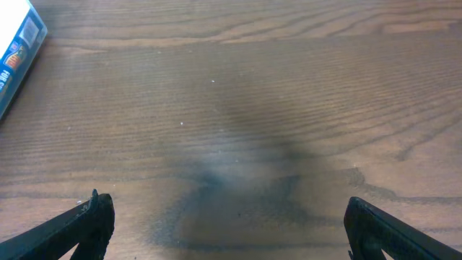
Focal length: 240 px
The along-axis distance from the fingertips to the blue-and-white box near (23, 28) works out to 20 cm.
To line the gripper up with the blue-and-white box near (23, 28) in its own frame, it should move 23 cm to the left and 7 cm up.
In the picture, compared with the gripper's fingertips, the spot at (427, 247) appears lower.
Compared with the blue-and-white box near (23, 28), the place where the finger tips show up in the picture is lower.
